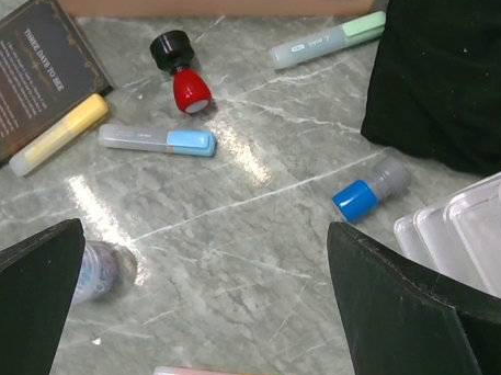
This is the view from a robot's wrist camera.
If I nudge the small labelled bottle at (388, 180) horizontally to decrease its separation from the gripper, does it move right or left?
Left
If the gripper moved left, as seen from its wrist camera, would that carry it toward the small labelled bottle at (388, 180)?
No
